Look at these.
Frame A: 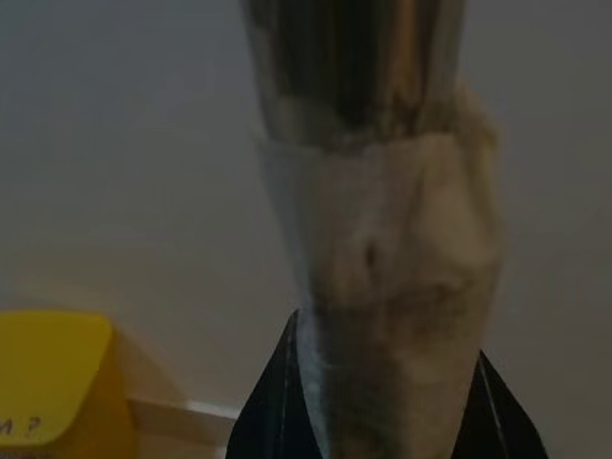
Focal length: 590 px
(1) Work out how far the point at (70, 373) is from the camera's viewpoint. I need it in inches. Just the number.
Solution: 33.9
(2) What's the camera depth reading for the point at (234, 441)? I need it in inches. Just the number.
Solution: 2.8
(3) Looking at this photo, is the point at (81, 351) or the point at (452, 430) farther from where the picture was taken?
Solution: point at (81, 351)
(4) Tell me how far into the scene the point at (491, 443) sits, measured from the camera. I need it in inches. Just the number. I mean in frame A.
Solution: 2.7
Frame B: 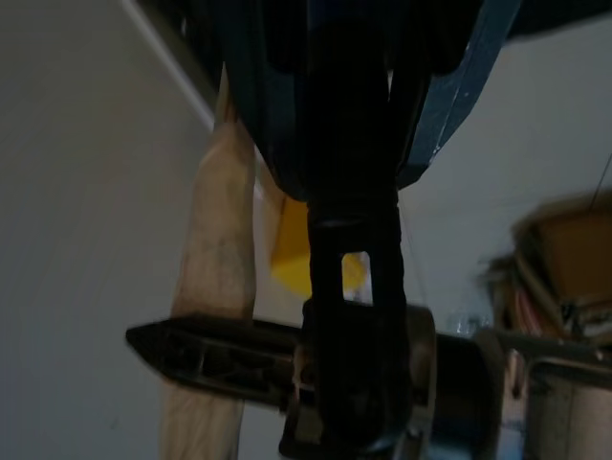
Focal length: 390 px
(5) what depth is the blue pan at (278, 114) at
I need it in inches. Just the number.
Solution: 2.7
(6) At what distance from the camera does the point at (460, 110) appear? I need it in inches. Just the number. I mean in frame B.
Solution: 2.7
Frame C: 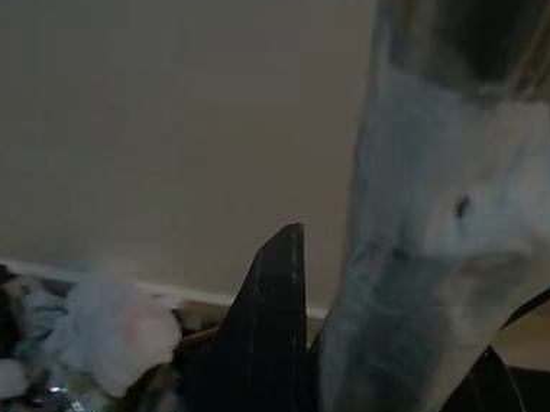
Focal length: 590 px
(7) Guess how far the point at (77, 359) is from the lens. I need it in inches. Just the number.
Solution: 30.9
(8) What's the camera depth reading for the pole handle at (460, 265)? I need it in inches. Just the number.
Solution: 2.3
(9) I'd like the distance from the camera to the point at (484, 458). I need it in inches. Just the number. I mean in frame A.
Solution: 2.6
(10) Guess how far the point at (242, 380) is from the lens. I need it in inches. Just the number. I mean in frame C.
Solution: 2.7
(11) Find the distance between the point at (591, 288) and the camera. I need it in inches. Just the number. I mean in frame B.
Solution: 34.6
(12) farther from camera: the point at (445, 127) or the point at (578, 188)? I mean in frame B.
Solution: point at (578, 188)
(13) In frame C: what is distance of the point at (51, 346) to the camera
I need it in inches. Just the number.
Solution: 31.2
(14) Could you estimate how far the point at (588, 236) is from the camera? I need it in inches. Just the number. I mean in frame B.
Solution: 35.1
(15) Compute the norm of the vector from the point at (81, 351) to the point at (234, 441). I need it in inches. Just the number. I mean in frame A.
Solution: 35.2
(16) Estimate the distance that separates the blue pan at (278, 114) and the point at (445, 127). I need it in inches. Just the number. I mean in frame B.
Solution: 1.2
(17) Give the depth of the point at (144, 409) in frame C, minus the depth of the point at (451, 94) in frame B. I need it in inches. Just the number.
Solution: 29.5
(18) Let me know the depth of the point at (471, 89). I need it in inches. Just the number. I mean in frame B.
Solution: 2.6
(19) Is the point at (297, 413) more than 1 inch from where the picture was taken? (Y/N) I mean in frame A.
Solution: Y
